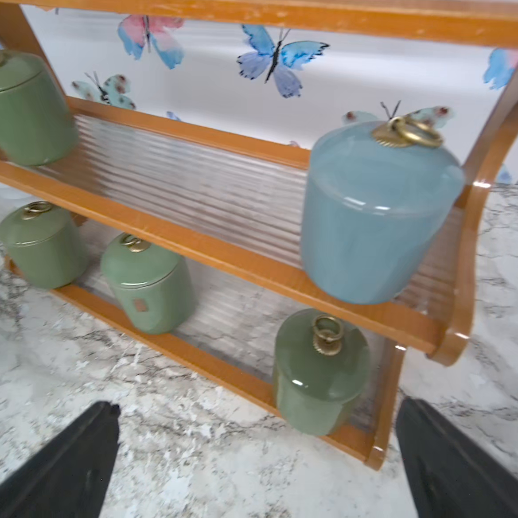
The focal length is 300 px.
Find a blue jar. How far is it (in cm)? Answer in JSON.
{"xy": [386, 181], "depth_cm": 13.7}
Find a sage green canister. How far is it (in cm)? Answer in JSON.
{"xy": [7, 90], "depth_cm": 25.1}
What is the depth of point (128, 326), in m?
0.34
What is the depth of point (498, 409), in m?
0.29
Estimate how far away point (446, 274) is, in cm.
19.0
